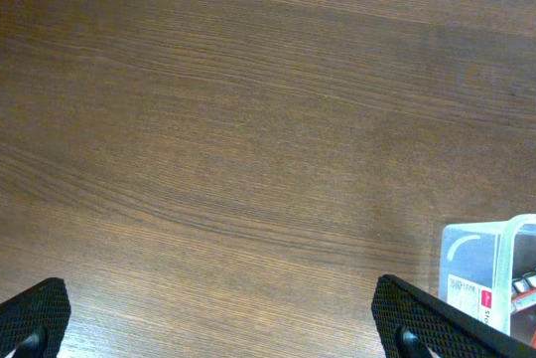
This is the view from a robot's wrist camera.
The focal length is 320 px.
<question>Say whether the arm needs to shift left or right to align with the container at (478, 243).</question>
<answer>From what I can see, right.</answer>
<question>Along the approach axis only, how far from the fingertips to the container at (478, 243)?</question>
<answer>188 millimetres in the pointing direction.</answer>
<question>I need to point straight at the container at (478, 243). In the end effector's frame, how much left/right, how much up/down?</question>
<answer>You'd move 256 millimetres to the right and 124 millimetres down.</answer>
